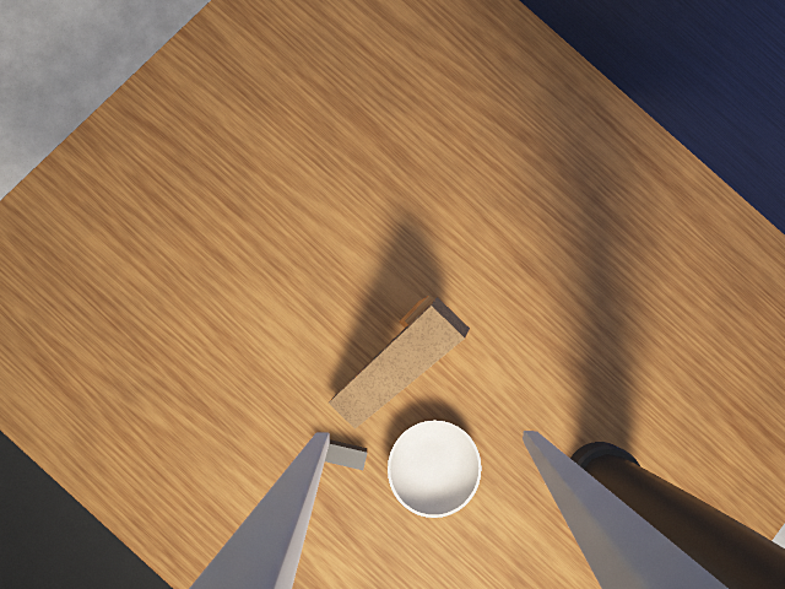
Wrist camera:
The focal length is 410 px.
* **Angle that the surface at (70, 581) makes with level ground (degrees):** 90 deg
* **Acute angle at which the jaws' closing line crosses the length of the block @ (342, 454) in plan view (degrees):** 14 deg
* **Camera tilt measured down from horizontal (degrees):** 85 deg
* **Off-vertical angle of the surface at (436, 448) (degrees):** 90 deg
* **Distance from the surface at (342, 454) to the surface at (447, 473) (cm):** 13 cm
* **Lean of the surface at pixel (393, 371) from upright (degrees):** 53 deg
